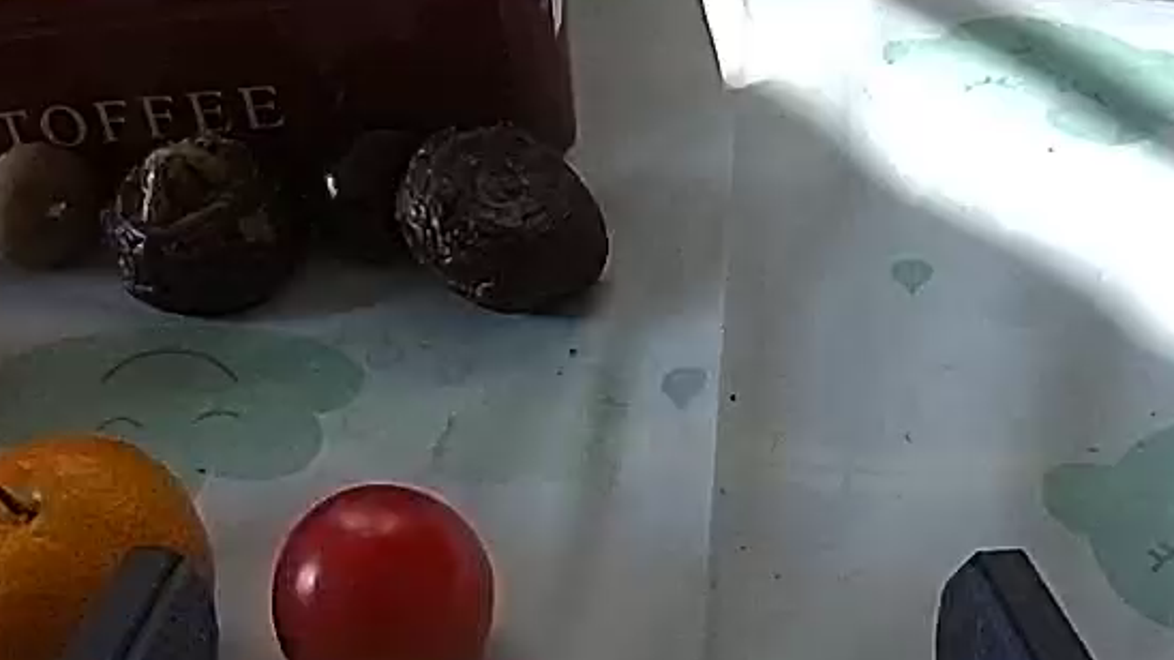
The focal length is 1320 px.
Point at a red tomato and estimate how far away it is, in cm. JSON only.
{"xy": [384, 594], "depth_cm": 15.8}
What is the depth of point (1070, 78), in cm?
27.4
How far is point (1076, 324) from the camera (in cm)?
21.8
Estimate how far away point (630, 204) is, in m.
0.250
